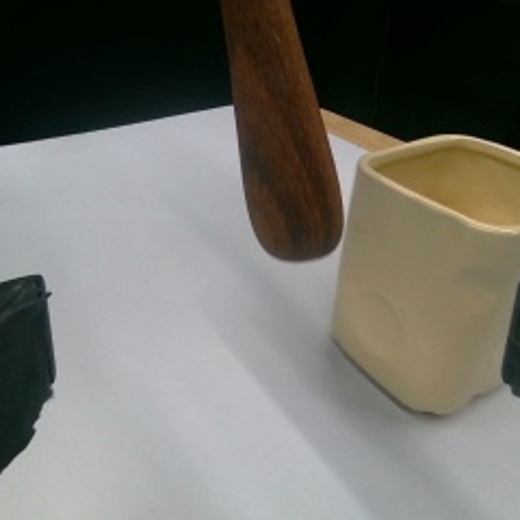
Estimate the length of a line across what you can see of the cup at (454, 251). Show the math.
Actual span ≈ 13.6 cm
Edge pixels: (397, 401), (497, 143)
Span in the image = √((497 − 397)² + (401 − 143)²) = 277 px
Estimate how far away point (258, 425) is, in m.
0.23
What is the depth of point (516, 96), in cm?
137.9
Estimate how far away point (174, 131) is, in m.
0.55
